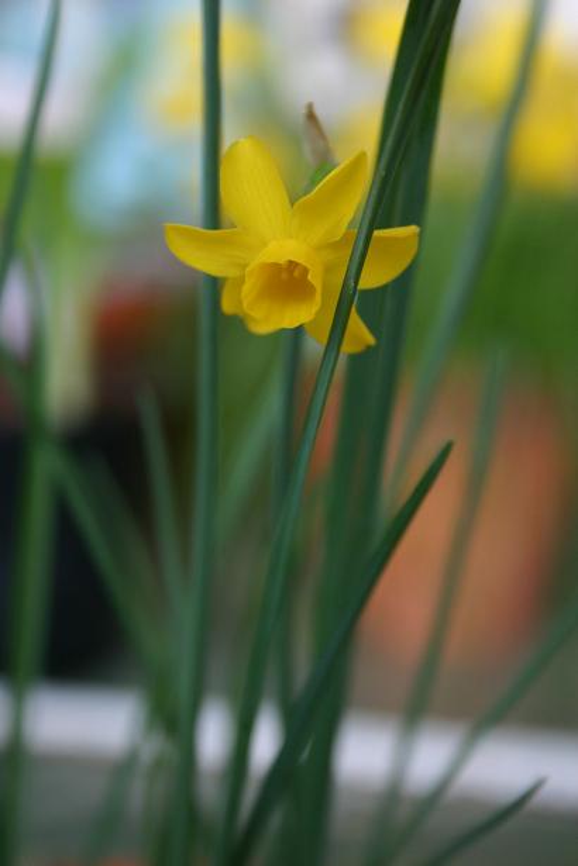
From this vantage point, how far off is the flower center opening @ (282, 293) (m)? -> ~0.361m
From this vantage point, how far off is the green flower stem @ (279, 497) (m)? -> ~0.434m
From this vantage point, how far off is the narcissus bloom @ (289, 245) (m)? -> ~0.351m
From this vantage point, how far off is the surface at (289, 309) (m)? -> ~0.359m
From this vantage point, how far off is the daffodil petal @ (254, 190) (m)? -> ~0.351m
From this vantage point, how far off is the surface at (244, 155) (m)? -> ~0.348m
